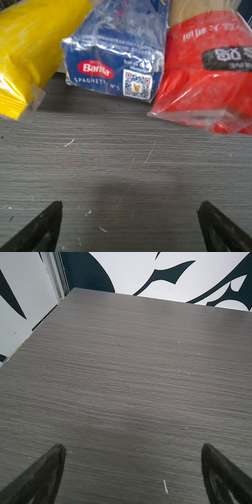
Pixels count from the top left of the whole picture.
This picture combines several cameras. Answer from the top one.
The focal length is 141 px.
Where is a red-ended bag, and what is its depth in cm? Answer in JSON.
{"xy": [216, 83], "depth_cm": 7.6}
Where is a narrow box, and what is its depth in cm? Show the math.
Pixel: (113, 65)
Edges: (61, 42), (164, 51)
Size in pixels = sqrt((164 - 61)^2 + (51 - 42)^2) = 103 px
True size: about 6.4 cm
Depth = focal length * true size / size in pixels = 141 * 6.4 / 103 = 8.8 cm
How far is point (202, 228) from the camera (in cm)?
9.1
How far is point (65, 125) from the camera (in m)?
0.173
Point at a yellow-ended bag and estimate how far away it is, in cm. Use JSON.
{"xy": [0, 65], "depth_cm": 8.4}
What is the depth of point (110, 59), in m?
0.088
